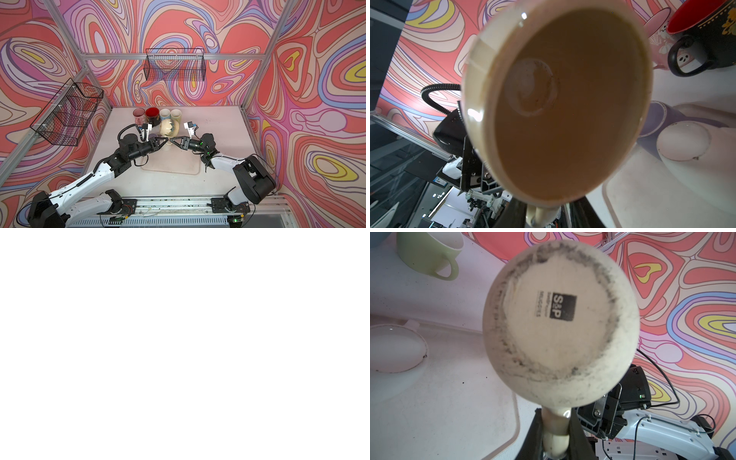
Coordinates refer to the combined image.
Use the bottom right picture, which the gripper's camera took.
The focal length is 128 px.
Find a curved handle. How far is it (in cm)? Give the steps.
Pixel: (555, 431)
Opposite edges: (542, 432), (568, 433)
Apparent size = √((568 - 542)² + (433 - 432)²) = 26 px
Real size ≈ 1.4 cm
Depth = focal length × real size / apparent size = 128 × 1.4 / 26 = 6.9 cm
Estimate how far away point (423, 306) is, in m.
0.257
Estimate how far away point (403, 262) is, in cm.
25.3
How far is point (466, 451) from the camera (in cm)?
24.2
